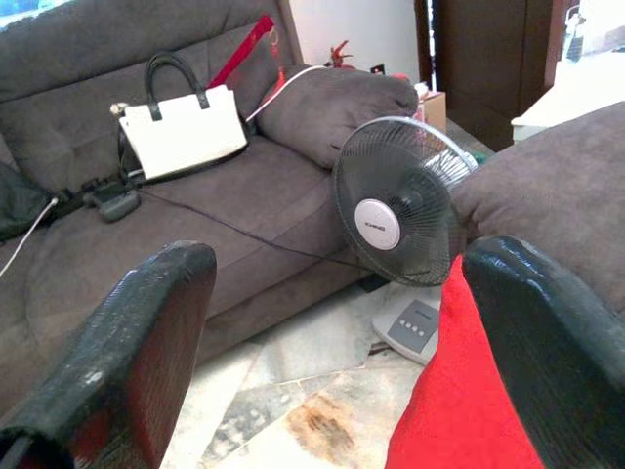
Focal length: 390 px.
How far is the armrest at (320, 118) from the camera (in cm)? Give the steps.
Physical size ~ 31.0 cm
Endpoints: (282, 144), (385, 77)
Size in the image = sqrt((385 - 282)**2 + (144 - 77)**2) = 123 px
Depth = focal length * physical size / size in the image = 390 * 31.0 / 123 = 98.3 cm
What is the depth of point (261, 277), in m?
0.885
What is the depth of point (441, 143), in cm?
64.7
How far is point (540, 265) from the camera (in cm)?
7.9
